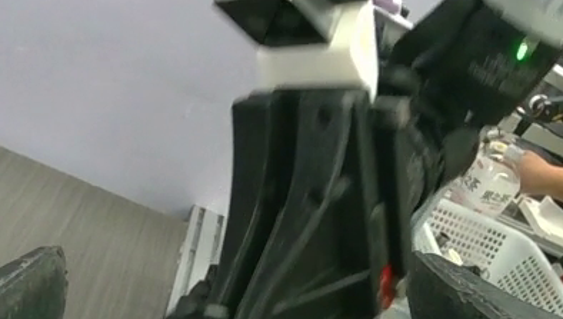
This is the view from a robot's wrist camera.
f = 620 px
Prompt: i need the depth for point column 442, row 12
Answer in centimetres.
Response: About 30.8 cm from the camera.

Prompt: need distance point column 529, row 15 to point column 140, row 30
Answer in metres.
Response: Roughly 0.595 m.

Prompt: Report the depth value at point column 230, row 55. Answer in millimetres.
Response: That's 814 mm.

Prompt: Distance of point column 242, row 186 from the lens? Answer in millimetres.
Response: 268 mm from the camera.

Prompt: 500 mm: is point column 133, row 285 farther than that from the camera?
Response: Yes.

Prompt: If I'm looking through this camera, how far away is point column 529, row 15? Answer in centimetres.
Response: Looks like 29.6 cm.

